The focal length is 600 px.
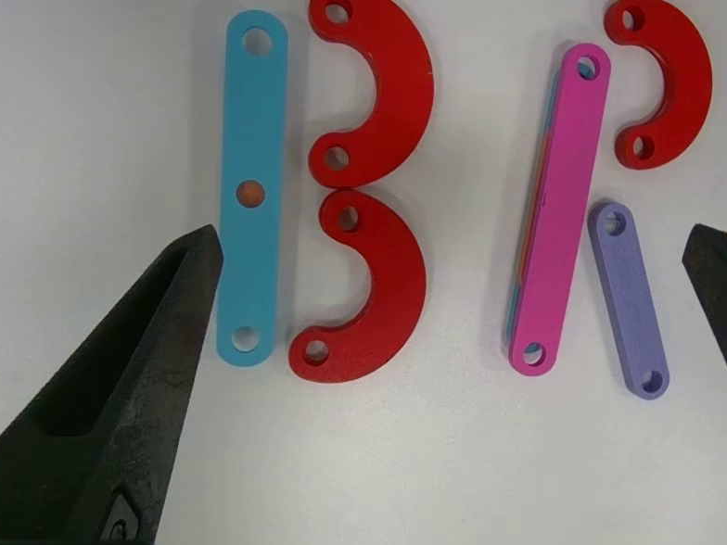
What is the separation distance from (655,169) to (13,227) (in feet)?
0.801

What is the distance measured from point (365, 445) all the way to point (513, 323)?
0.076 m

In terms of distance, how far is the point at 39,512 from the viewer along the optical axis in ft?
0.223

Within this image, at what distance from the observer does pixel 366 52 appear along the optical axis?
21.1 centimetres

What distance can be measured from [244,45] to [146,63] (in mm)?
34

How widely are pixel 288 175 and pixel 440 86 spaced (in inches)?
2.61

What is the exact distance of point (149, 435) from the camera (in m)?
0.089

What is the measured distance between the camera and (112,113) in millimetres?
208

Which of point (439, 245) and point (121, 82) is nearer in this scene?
point (121, 82)

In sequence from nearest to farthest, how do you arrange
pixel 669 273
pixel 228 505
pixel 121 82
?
pixel 121 82 → pixel 228 505 → pixel 669 273

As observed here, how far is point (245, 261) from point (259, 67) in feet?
0.215

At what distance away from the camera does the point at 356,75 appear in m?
0.219

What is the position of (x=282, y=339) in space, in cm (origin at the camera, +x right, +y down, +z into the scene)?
(-3.0, 2.5, 22.6)

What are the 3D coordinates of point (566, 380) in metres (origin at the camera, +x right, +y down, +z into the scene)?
(0.086, 0.046, 0.248)

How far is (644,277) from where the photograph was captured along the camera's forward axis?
24.1 cm

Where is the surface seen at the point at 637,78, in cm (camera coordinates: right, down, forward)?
(11.3, -8.0, 23.7)

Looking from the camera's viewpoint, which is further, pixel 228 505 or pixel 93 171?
pixel 228 505

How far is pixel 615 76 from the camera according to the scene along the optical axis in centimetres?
23.6

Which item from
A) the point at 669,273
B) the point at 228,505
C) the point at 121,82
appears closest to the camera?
the point at 121,82

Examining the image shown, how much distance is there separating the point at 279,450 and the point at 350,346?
4.9 cm

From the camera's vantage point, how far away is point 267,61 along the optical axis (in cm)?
20.2

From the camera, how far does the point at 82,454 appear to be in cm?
7.4

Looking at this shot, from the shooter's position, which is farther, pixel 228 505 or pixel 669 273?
pixel 669 273
